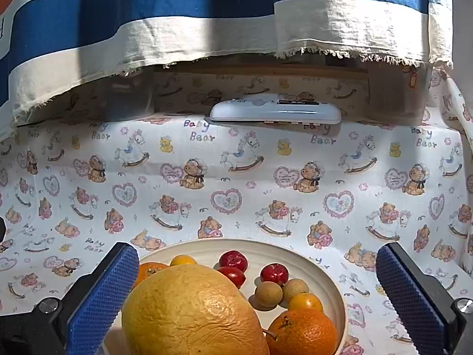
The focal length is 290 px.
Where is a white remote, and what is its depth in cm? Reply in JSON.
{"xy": [274, 113], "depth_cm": 29.0}
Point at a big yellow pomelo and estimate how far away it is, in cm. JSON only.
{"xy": [193, 331], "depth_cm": 11.0}
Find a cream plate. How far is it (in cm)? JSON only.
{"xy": [323, 294], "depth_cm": 22.3}
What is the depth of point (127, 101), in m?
0.322
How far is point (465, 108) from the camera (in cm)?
28.4
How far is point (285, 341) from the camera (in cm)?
14.9
